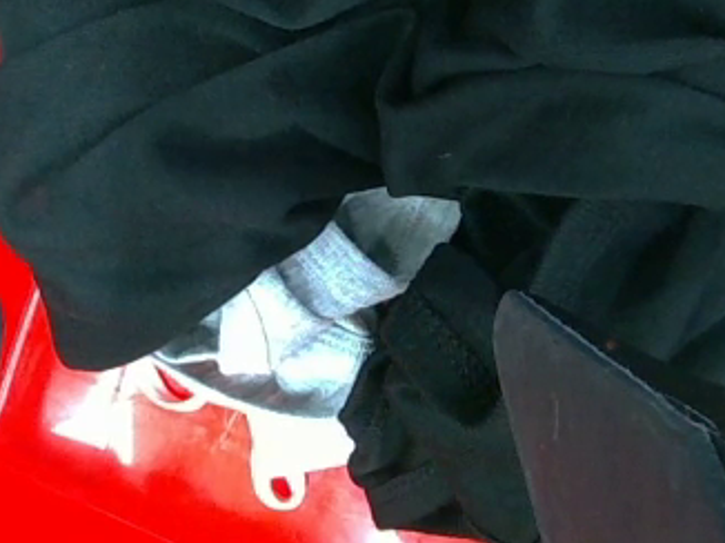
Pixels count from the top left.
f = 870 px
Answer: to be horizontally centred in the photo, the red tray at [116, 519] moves right.
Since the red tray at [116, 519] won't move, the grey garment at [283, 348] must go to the left in the image to meet it.
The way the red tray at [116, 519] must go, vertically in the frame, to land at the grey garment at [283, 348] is up.
